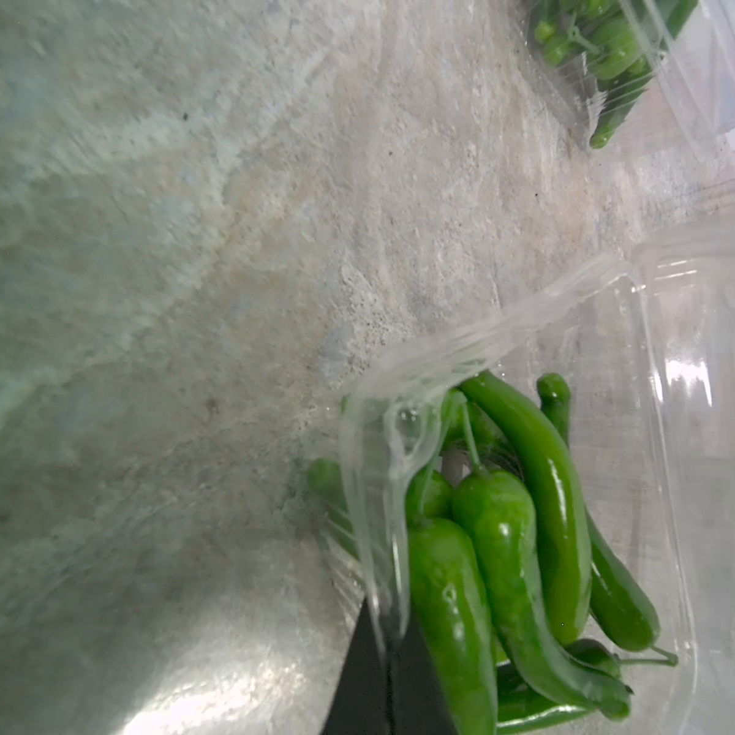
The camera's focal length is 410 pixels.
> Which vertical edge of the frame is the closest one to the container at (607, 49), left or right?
right
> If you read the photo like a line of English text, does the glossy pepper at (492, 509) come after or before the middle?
after
